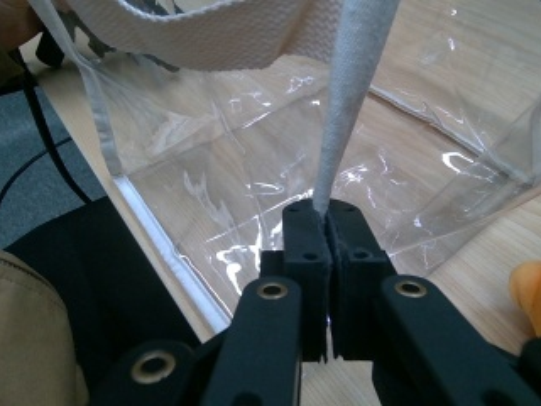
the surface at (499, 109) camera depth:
13 in
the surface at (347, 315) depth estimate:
3 in
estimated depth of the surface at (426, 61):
15 in
